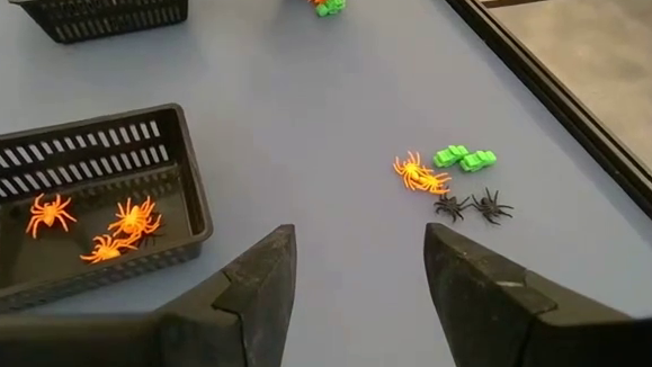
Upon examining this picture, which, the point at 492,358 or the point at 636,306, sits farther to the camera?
the point at 636,306

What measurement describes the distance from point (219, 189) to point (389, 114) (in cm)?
17.5

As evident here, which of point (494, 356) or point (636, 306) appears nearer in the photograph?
point (494, 356)

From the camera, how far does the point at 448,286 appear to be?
0.089 metres

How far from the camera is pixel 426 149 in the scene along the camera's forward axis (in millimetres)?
337

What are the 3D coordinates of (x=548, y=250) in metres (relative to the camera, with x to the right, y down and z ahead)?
(0.178, 0.053, 0.292)

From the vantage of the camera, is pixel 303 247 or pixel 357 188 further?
pixel 357 188

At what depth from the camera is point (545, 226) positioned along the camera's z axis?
0.997 ft

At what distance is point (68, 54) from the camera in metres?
0.353

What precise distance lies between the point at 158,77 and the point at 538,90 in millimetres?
393

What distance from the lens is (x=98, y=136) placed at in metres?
0.252

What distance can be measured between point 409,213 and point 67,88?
1.061ft

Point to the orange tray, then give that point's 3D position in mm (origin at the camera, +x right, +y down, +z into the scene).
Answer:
(179,197), at (-111, 11, 279)

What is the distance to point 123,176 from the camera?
0.915 ft

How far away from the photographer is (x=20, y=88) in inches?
12.75

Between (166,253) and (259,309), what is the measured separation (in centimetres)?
17.4

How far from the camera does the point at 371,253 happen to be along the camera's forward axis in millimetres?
274

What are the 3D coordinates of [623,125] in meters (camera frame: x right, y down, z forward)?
(1.409, -0.275, 1.733)
